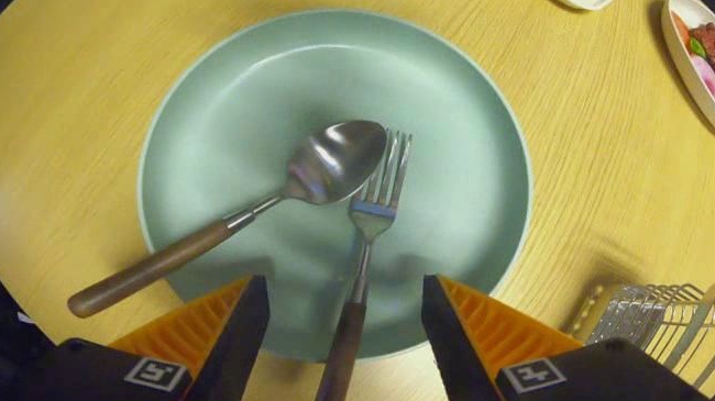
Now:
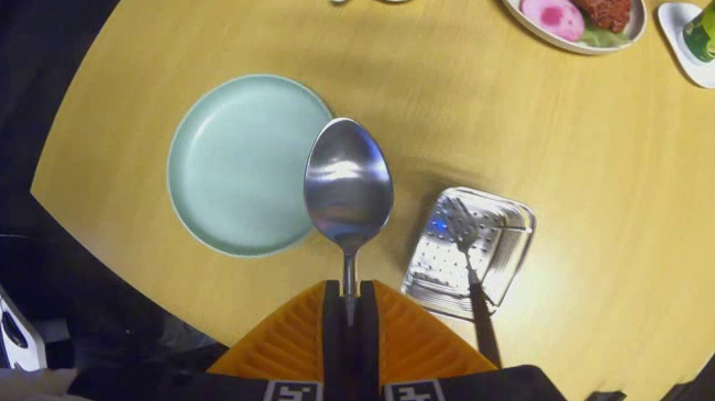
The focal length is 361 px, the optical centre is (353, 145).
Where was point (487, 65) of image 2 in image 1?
[660, 124]
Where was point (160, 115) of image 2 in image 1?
[153, 48]
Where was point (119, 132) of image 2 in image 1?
[74, 59]
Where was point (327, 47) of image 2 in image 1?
[480, 28]
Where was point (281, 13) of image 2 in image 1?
out of view
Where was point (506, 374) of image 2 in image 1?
on the gripper
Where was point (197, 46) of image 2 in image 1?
out of view
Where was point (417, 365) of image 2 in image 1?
on the gripper
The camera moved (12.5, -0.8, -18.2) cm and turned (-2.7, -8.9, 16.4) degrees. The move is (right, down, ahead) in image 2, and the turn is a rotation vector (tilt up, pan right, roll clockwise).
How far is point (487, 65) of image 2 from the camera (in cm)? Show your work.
In image 1: (660, 124)
Lens distortion: too large to triangulate
Estimated depth: about 35.6 cm
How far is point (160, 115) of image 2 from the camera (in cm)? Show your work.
In image 1: (153, 48)
Lens distortion: too large to triangulate
Estimated depth: about 42.1 cm
